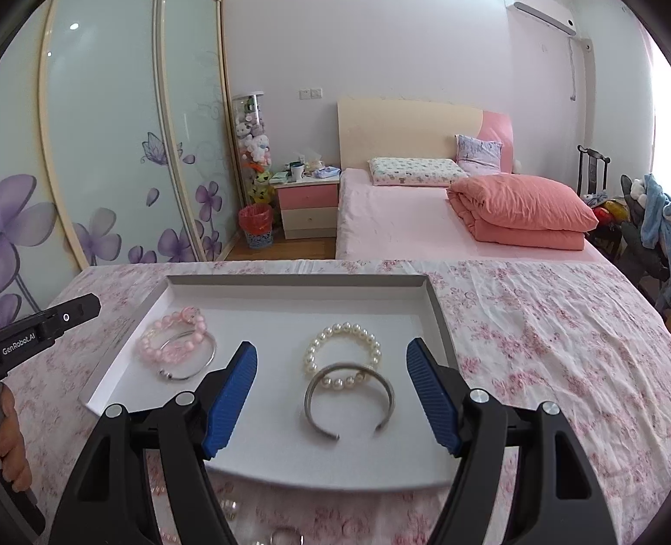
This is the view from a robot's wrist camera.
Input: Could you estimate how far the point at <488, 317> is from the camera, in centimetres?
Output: Approximately 25.7 centimetres.
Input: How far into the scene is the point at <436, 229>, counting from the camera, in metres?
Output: Approximately 1.114 metres.
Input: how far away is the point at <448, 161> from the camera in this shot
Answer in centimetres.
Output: Approximately 175.2 centimetres.
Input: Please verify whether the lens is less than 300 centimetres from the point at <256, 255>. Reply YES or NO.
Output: YES.
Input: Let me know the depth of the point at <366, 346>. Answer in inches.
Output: Approximately 9.4 inches.
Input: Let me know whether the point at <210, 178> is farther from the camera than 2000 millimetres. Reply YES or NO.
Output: NO.
